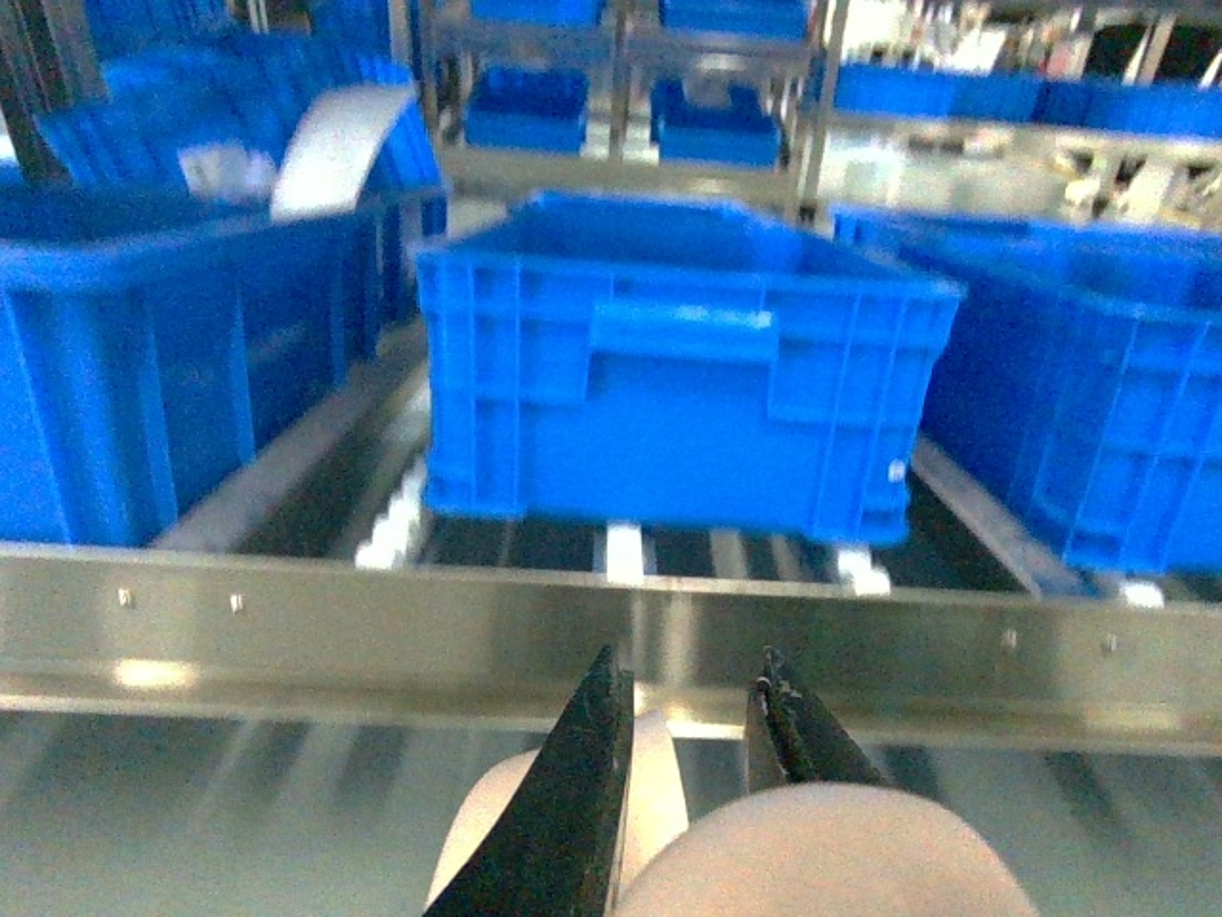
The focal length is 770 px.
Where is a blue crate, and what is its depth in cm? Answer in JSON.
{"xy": [646, 362], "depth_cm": 44.9}
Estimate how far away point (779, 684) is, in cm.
9.2
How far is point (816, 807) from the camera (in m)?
0.065
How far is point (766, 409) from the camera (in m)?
0.455
